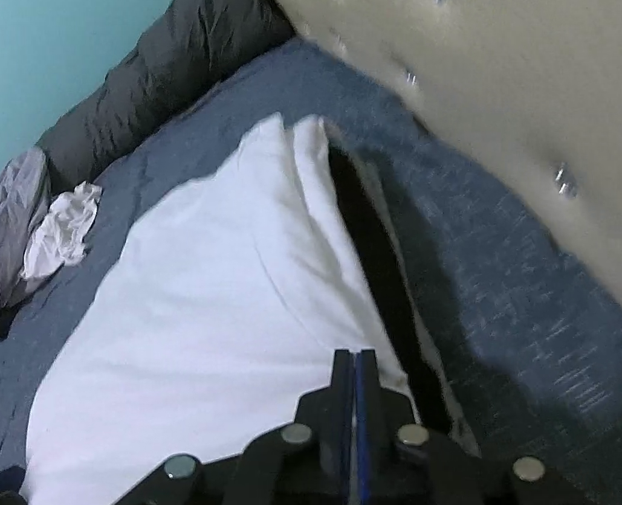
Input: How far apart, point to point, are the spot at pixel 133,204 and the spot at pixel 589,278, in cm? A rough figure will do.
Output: 67 cm.
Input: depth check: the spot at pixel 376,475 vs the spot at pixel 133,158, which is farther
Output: The spot at pixel 133,158.
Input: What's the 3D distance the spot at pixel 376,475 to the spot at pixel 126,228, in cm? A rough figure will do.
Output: 61 cm.
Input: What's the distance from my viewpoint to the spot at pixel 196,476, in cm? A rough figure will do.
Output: 7 cm.
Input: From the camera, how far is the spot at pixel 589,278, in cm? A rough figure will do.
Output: 16 cm.
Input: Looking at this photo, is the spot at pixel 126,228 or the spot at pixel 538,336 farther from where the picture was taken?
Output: The spot at pixel 126,228.
